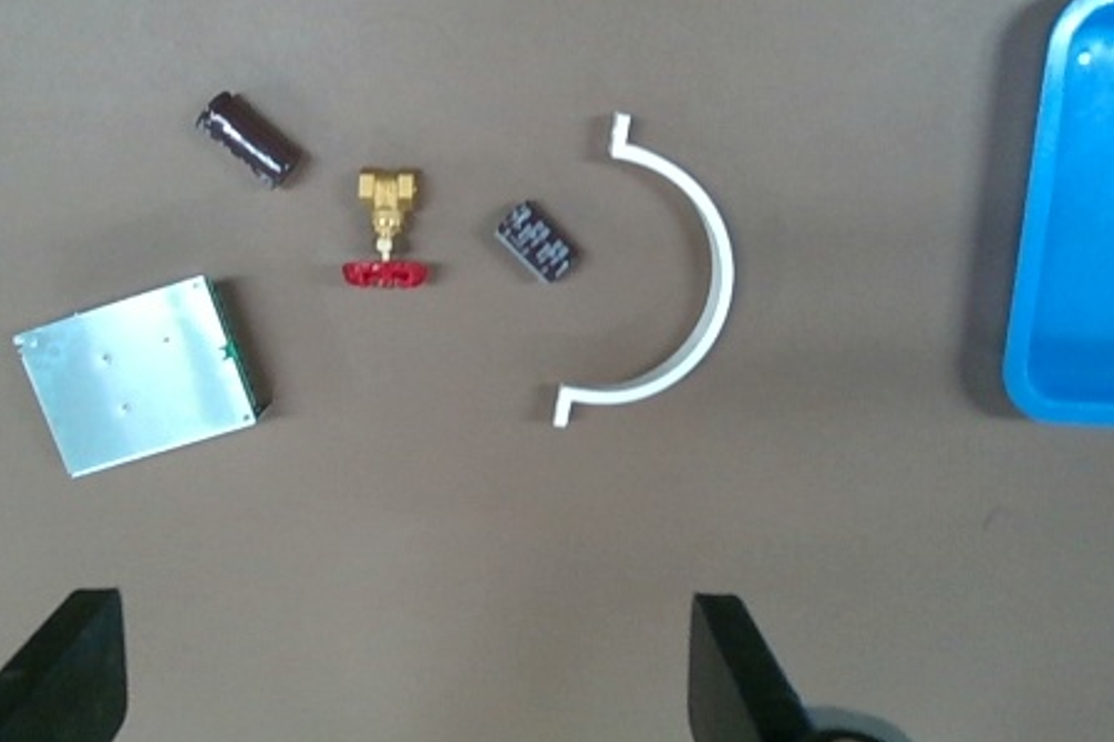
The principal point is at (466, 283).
camera frame is x right, y down, z forward. where is the capacitor, in inches?
=> -5.2, -3.4, 23.1
